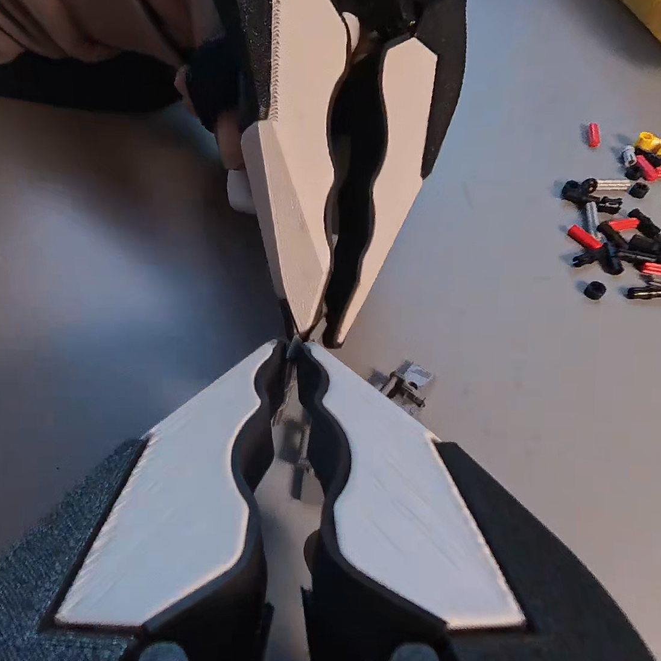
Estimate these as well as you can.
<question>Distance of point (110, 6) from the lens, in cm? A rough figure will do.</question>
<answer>22 cm</answer>
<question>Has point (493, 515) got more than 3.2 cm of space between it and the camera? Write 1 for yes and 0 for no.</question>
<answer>1</answer>
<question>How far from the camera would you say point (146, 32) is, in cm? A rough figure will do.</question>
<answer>23 cm</answer>
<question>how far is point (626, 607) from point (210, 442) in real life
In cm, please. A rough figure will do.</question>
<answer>15 cm</answer>
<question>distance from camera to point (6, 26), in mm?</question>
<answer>244 mm</answer>
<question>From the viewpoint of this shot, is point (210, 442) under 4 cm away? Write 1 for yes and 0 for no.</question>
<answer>0</answer>
